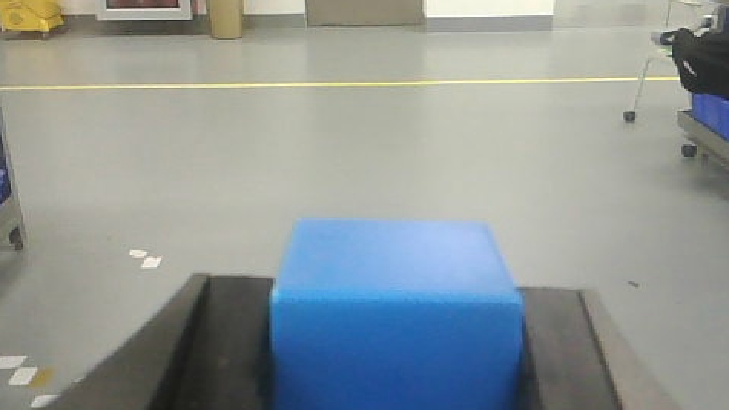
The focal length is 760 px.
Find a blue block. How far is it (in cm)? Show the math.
Location: (398, 314)
Opposite edges: (274, 366), (518, 370)
Size in pixels = sqrt((518 - 274)^2 + (370 - 366)^2) = 244 px
Physical size: about 3.1 cm
Depth = focal length * physical size / size in pixels = 760 * 3.1 / 244 = 9.7 cm
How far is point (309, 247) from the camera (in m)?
0.11
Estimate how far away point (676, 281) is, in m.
2.11
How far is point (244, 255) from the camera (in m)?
2.26
